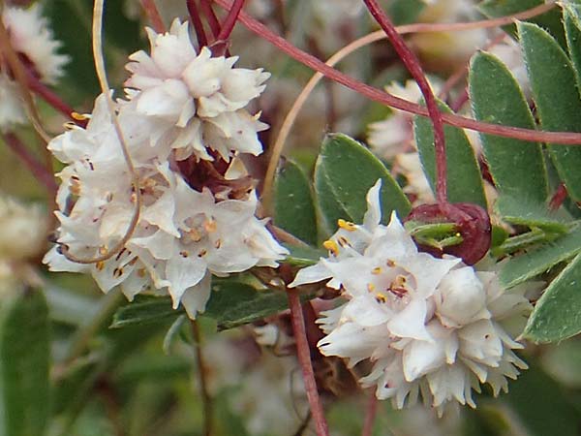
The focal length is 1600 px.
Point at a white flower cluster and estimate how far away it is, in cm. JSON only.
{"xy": [167, 203], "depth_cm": 6.5}
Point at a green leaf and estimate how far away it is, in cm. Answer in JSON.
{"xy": [219, 307], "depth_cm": 6.9}
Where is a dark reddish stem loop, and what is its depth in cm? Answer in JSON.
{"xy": [465, 225], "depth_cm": 6.4}
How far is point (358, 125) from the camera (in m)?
0.10
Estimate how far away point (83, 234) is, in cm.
6.7
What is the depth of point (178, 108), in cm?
6.4
